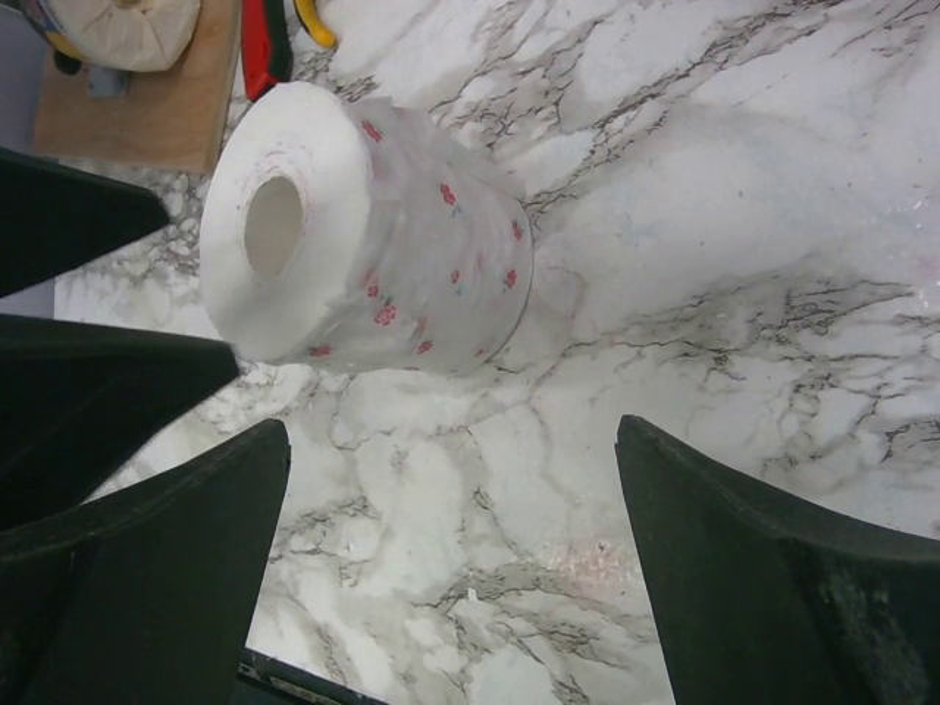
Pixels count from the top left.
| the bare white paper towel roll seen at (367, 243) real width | 4.2 inches |
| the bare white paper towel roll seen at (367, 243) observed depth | 7.8 inches |
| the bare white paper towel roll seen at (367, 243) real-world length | 6.0 inches |
